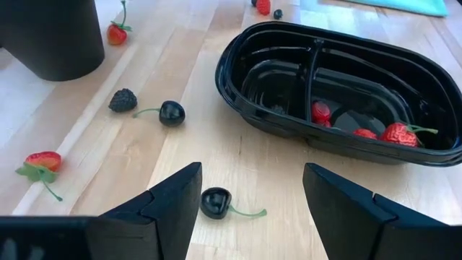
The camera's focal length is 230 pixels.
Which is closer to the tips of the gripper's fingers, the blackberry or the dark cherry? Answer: The dark cherry
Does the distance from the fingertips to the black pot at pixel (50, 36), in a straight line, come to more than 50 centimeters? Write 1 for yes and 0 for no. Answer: 0
